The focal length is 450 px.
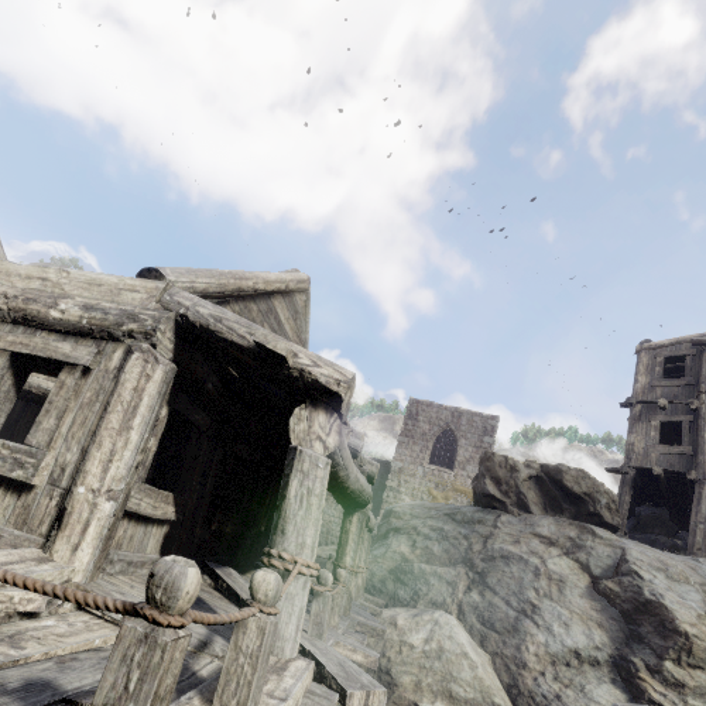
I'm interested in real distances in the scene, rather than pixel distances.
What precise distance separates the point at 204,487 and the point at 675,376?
2175cm

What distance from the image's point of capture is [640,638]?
387 inches

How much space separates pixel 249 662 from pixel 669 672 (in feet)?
35.0

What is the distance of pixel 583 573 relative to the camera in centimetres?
1159

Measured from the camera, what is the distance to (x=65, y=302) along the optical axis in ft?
16.6

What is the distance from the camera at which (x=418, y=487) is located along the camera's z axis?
1135 inches

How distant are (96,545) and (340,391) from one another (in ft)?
8.56

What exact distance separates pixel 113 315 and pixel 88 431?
4.29 ft

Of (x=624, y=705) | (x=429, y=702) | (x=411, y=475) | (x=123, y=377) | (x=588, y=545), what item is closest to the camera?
(x=123, y=377)

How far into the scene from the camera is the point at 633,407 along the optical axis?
723 inches

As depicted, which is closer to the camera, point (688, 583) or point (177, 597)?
point (177, 597)

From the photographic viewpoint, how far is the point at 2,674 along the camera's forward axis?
2.33 m

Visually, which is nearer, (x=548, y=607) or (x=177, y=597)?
(x=177, y=597)

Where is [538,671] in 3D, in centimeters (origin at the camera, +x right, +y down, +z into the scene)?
(414, 717, 1001)

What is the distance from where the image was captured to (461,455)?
29.3 meters

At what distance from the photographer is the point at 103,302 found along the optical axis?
16.7 ft

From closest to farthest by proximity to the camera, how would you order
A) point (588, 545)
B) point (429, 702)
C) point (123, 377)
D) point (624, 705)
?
point (123, 377), point (624, 705), point (429, 702), point (588, 545)

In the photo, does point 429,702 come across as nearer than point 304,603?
No

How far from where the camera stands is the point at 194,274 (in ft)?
19.3

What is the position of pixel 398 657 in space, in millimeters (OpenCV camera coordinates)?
(1025, 6921, 9998)

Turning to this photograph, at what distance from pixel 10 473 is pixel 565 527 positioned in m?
13.2

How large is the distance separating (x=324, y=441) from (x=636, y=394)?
18.4 m

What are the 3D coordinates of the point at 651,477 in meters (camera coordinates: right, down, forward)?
(11.41, 4.86, 17.59)
